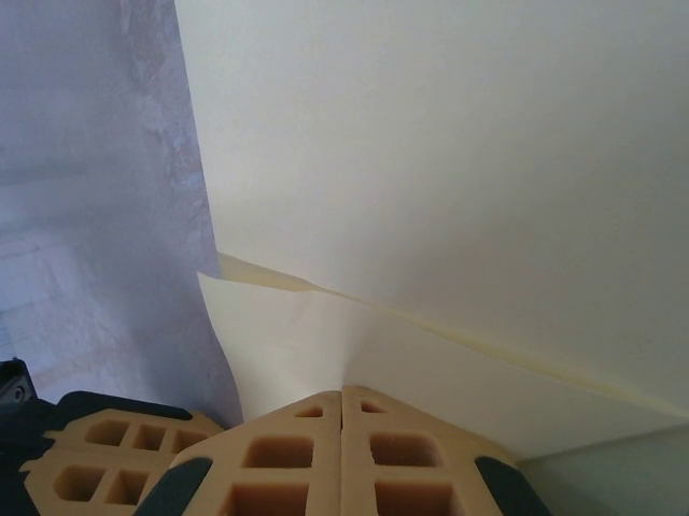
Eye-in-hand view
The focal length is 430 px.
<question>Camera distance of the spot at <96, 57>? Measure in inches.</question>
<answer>5.3 in</answer>
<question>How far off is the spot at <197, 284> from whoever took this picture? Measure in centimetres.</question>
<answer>13.0 cm</answer>
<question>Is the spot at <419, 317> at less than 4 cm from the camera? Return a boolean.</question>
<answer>false</answer>
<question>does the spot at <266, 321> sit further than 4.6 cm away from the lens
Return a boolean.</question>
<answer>true</answer>
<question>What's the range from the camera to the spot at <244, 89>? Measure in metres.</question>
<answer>0.090 m</answer>
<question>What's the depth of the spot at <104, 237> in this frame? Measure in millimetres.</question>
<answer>177 mm</answer>
